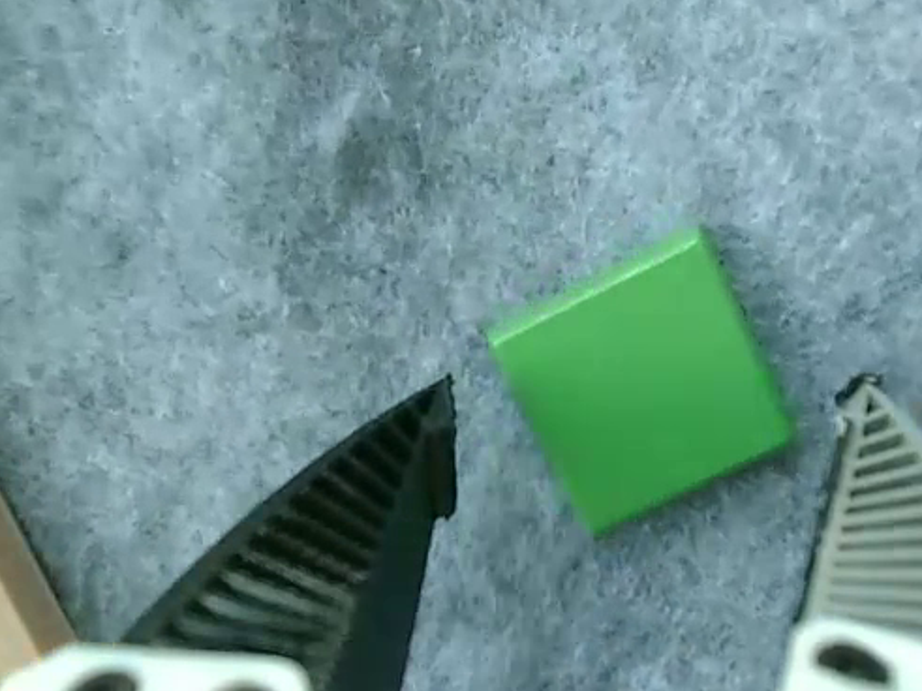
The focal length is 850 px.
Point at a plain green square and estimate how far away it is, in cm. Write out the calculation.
Pixel: (639, 376)
Edges: (537, 435), (749, 331)
Size in the image = sqrt((749 - 537)^2 + (435 - 331)^2) = 236 px
True size: about 3.5 cm
Distance = focal length * true size / size in the image = 850 * 3.5 / 236 = 12.6 cm
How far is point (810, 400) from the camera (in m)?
0.133
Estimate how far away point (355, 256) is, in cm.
13.5
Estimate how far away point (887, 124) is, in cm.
12.7
